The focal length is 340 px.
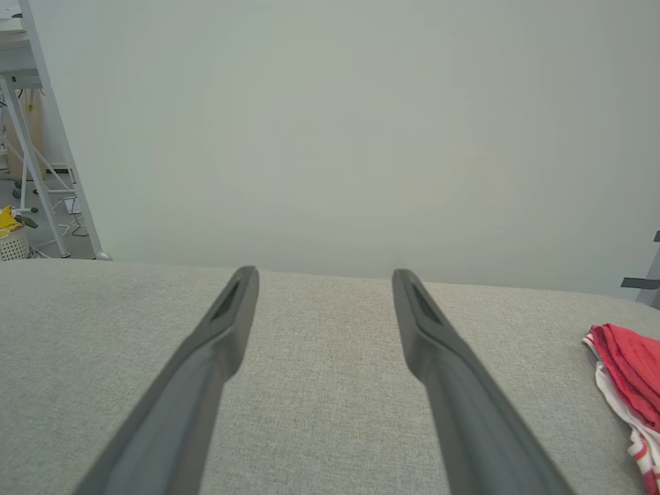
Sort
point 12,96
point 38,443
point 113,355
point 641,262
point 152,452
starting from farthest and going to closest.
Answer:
1. point 12,96
2. point 641,262
3. point 113,355
4. point 38,443
5. point 152,452

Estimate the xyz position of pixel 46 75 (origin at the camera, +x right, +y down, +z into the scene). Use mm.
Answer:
(-591, -360, 653)

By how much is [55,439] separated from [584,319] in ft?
1.719

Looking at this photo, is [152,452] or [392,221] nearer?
[152,452]

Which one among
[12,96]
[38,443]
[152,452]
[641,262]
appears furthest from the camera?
[12,96]

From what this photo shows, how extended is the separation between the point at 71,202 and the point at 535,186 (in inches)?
100.44

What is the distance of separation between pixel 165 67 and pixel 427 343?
2.346 feet

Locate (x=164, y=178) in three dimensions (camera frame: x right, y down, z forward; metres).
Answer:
(-0.356, -0.148, 0.707)

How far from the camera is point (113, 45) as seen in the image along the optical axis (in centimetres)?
60.7

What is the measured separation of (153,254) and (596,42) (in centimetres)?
92.4

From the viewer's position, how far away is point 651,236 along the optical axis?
57.7 cm

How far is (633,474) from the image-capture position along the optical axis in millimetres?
224

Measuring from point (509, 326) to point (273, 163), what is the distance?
47.5cm

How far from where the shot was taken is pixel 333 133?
0.599 metres

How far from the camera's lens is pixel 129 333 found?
1.130 ft

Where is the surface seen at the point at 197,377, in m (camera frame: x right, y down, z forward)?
(-0.028, 0.027, 0.069)

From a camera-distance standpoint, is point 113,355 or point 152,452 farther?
point 113,355

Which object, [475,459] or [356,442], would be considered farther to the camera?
[356,442]

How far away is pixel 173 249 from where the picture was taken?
785 mm

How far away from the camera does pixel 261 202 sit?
68.4 cm

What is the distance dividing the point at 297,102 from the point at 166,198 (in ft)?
1.192

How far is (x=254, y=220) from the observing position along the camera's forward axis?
0.705 metres

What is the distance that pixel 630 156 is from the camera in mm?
531
